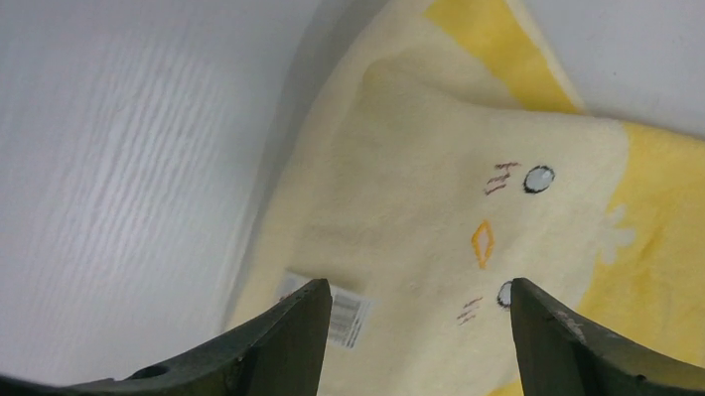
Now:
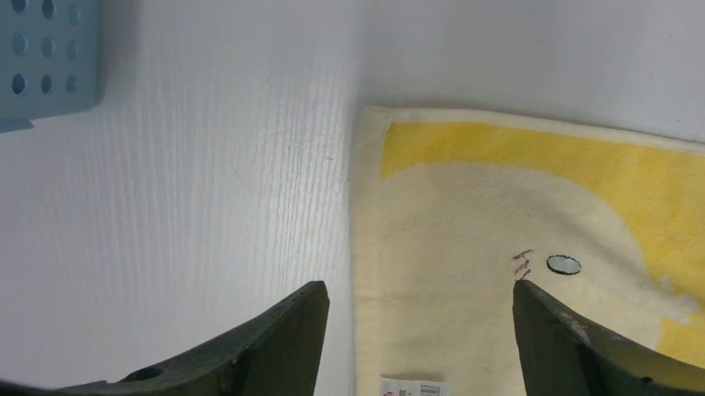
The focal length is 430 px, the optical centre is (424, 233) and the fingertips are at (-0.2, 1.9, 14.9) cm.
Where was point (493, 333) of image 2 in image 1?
[437, 245]
